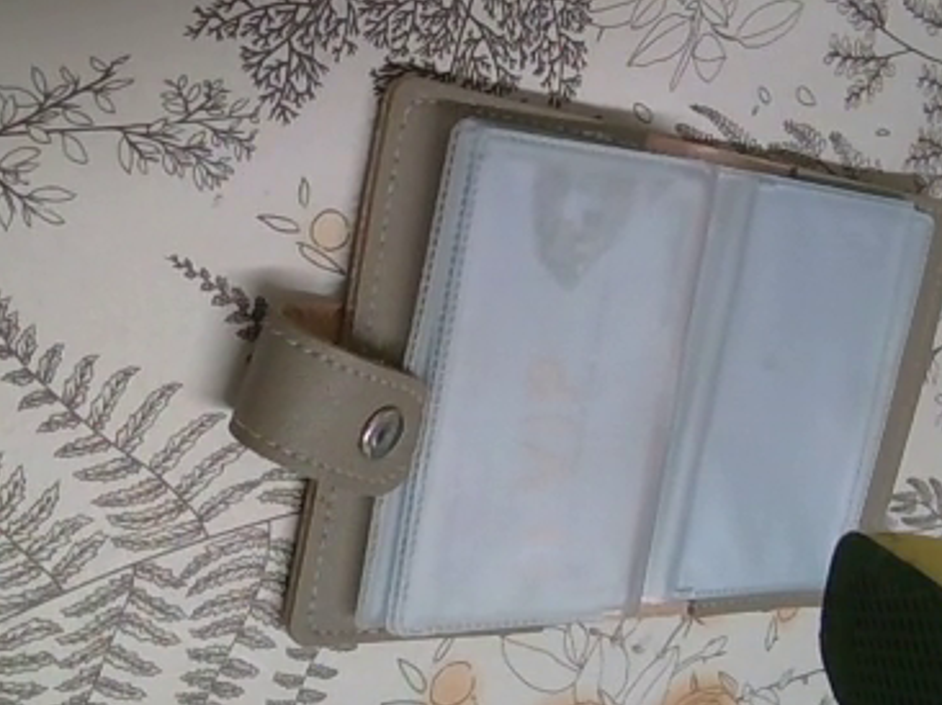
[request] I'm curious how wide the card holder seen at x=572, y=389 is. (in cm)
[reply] approx. 10.0 centimeters
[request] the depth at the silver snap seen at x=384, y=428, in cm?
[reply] approx. 17.2 centimeters
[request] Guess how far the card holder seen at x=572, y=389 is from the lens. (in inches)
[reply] approx. 7.6 inches
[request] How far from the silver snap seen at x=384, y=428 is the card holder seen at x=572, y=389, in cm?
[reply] approx. 4.2 centimeters
